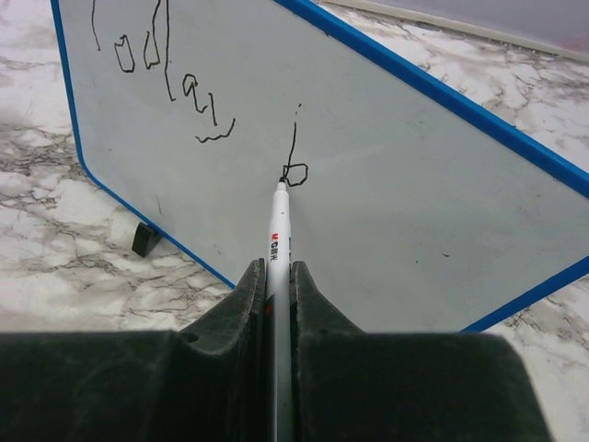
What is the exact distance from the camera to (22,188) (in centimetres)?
31.1

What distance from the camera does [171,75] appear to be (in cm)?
19.2

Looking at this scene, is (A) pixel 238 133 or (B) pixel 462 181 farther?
(A) pixel 238 133

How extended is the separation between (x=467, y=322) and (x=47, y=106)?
40.7cm

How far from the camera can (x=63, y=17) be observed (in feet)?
0.683

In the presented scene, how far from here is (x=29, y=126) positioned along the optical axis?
0.337m

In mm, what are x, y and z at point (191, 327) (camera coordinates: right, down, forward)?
(-25, 24, 85)

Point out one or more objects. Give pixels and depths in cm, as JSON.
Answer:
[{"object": "slim marker", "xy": [279, 235], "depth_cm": 15.4}]

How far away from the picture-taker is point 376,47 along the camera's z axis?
0.134 meters

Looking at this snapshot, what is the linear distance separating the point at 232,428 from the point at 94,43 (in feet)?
0.746

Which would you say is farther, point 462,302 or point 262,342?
point 462,302

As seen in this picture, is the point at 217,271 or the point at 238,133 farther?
the point at 217,271

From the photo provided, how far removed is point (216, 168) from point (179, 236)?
92 mm

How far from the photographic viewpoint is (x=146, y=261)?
0.994 feet

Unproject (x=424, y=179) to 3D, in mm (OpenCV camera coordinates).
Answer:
(54, -19, 153)

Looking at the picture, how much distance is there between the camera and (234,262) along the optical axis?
266 millimetres

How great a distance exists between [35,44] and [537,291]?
19.44 inches

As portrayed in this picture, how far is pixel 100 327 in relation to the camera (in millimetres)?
277
